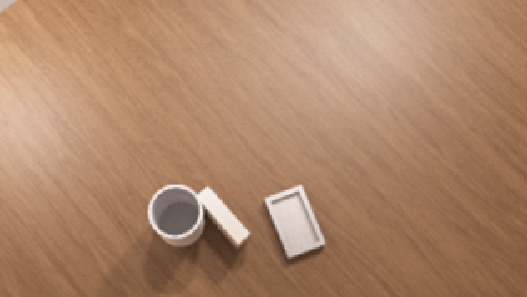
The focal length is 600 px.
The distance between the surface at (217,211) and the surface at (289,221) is 11.4 cm.
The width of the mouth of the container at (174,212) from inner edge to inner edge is 6.4 cm.
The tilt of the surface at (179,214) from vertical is 90°.
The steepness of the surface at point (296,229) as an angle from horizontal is 0°.
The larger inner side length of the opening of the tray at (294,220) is 7.8 cm.
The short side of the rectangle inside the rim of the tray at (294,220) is 4.4 cm.
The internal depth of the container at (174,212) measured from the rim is 9.5 cm.
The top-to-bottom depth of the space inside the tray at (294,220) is 0.9 cm.
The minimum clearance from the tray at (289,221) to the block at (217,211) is 4.2 cm.
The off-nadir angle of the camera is 16°.
